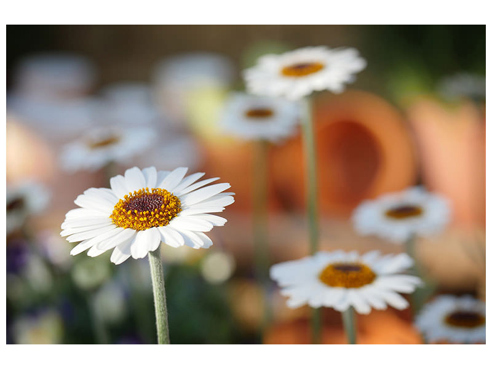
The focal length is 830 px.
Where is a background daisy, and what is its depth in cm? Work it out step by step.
Location: (346, 281)
Edge pixels: (271, 277), (420, 281)
Span in pixels = √((420 - 271)² + (281 - 277)²) = 149 px
True span ≈ 4.8 cm
Distance from the camera = focal length × true span / span in pixels = 830 × 4.8 / 149 = 26.7 cm
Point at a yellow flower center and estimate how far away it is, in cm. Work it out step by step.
Location: (146, 209)
Edge pixels: (109, 216), (180, 202)
Span in pixels = √((180 - 109)² + (216 - 202)²) = 72 px
True span ≈ 2.0 cm
Distance from the camera = focal length × true span / span in pixels = 830 × 2.0 / 72 = 23.1 cm
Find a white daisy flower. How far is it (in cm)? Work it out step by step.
Location: (146, 213)
Edge pixels: (61, 228), (232, 197)
Span in pixels = √((232 - 61)² + (228 - 197)²) = 174 px
True span ≈ 4.9 cm
Distance from the camera = focal length × true span / span in pixels = 830 × 4.9 / 174 = 23.4 cm
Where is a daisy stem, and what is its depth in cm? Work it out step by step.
Location: (311, 199)
Edge pixels: (307, 98), (317, 341)
Span in pixels = √((317 - 307)² + (341 - 98)²) = 243 px
True span ≈ 9.4 cm
Distance from the camera = focal length × true span / span in pixels = 830 × 9.4 / 243 = 32.1 cm
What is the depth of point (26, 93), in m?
0.436
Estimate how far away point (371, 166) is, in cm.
44.7
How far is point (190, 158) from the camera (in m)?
0.443
